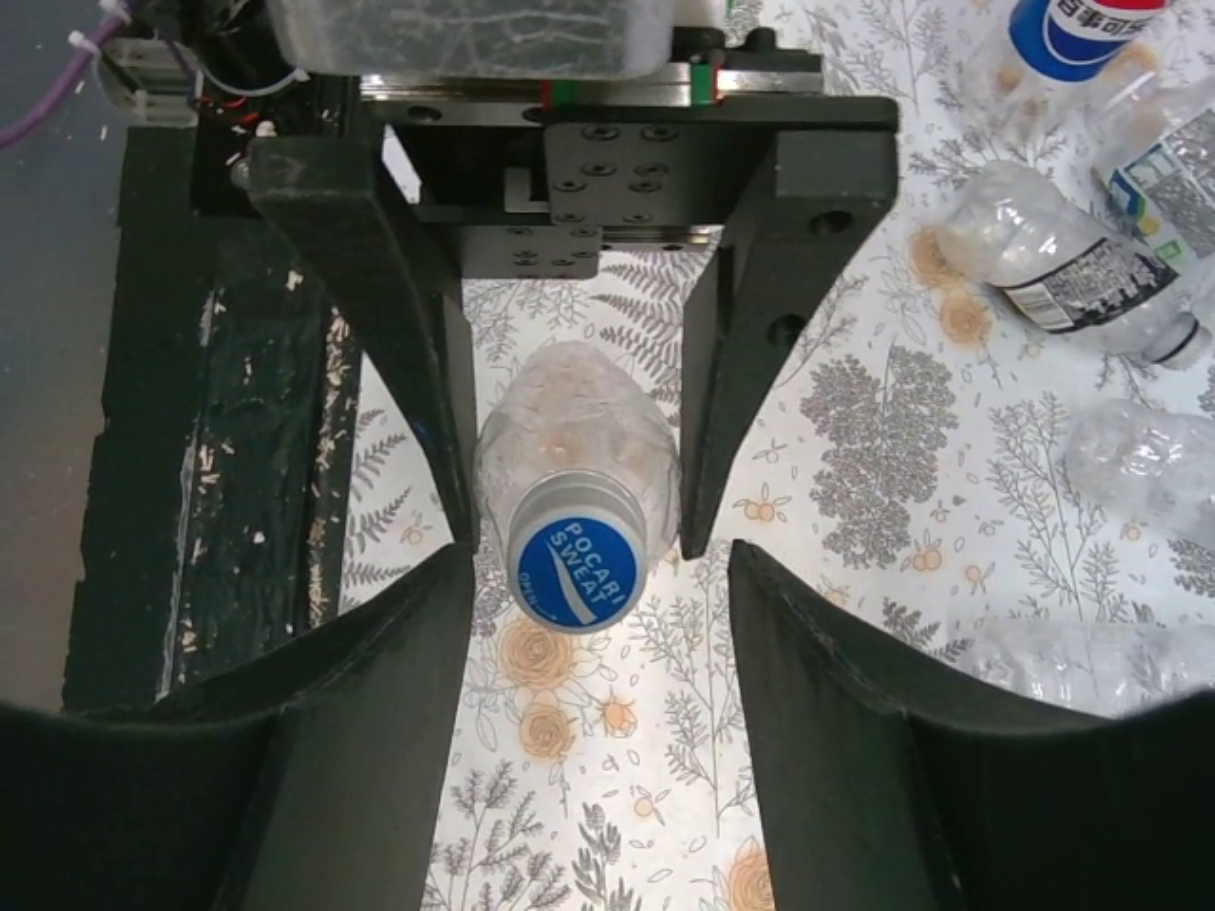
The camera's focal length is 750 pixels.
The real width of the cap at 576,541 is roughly 29 mm.
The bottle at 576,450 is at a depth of 185 mm.
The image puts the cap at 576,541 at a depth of 153 mm.
